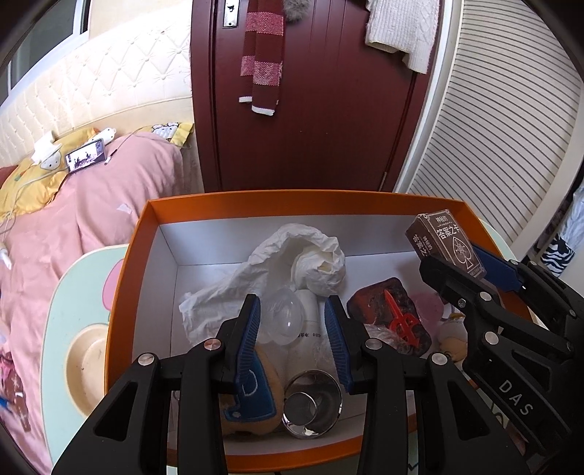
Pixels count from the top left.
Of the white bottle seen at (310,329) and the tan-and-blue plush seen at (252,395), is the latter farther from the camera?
nope

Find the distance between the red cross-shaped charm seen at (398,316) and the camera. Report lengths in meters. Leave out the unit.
0.118

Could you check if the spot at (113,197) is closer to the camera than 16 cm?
nope

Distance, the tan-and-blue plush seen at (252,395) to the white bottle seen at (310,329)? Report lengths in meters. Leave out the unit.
0.049

